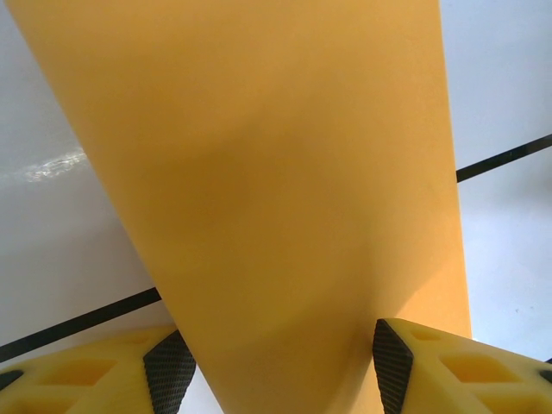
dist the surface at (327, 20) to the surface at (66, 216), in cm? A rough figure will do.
7 cm
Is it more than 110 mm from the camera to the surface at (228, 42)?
nope
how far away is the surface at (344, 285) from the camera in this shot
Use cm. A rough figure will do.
9 cm
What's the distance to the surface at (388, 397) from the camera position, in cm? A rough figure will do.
8 cm
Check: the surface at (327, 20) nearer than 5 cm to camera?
nope
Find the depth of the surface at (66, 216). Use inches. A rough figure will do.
3 in
